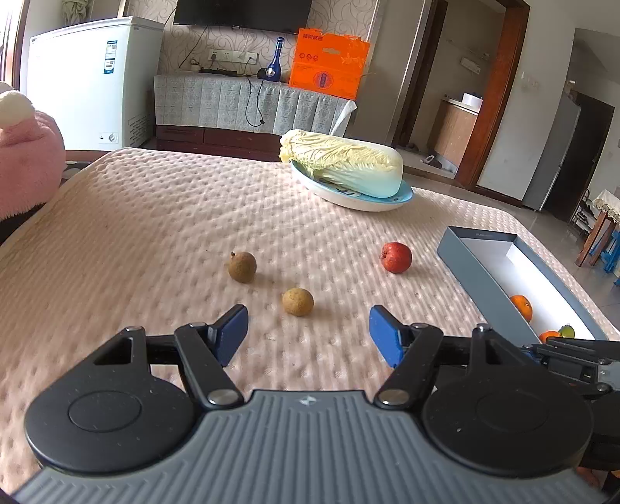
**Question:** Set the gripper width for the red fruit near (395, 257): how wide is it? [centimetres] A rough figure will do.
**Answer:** 4 centimetres.

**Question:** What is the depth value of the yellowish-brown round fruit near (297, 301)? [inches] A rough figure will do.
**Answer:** 9 inches.

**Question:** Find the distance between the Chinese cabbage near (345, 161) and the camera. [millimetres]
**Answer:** 416 millimetres.

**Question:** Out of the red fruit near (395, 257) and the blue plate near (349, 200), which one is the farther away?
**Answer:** The blue plate.

